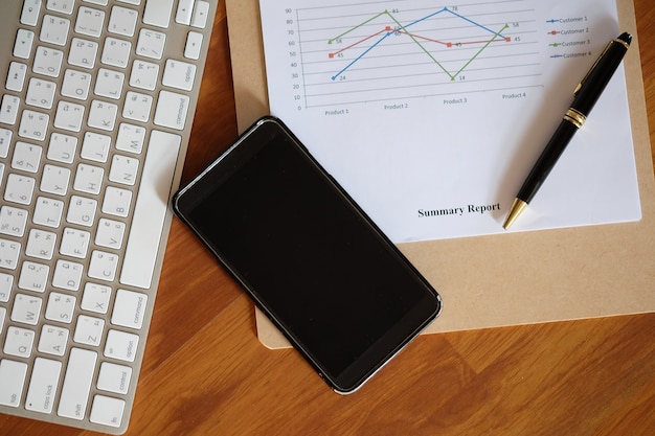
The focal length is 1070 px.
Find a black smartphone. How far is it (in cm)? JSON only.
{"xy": [308, 255], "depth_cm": 61.8}
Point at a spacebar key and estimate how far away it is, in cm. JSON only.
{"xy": [150, 210], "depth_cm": 62.1}
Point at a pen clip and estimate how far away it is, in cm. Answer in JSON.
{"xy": [592, 67], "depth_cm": 62.9}
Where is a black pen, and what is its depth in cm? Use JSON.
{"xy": [571, 120], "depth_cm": 62.2}
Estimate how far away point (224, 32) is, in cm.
63.9
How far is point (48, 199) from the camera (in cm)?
61.6
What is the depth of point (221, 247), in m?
0.62
